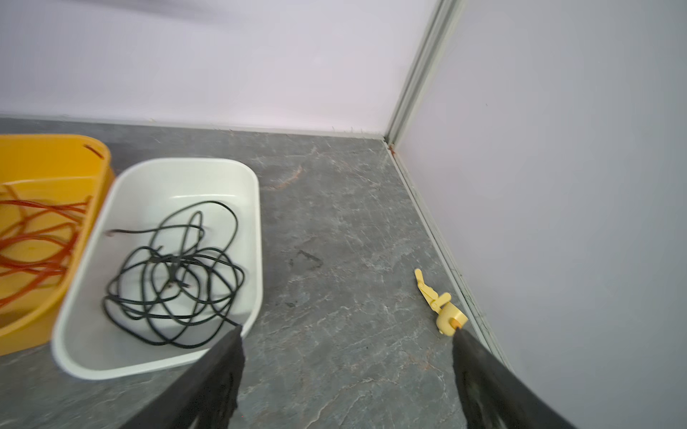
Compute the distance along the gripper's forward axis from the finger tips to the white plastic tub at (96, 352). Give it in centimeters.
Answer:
7.6
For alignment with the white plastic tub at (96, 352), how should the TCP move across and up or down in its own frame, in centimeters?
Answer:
left 21.9; down 11.5
